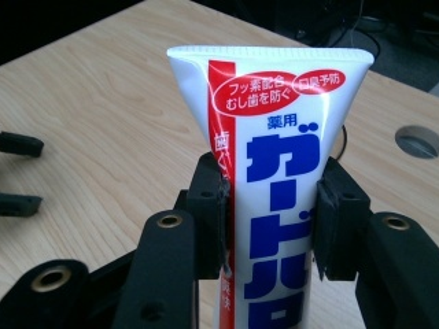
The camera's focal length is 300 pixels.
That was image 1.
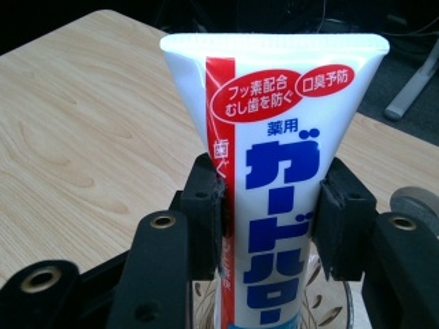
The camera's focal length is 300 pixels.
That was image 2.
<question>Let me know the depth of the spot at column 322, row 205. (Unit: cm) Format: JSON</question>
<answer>{"result_cm": 8.3}</answer>
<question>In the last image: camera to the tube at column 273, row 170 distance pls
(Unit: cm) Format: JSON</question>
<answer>{"result_cm": 8.0}</answer>
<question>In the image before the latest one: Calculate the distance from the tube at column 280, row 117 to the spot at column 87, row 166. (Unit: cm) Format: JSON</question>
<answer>{"result_cm": 30.5}</answer>
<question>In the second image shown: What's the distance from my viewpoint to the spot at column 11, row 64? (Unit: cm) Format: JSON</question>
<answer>{"result_cm": 42.8}</answer>
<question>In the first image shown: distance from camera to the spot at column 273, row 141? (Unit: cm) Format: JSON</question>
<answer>{"result_cm": 8.0}</answer>
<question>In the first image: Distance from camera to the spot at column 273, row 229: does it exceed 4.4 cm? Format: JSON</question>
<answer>{"result": true}</answer>
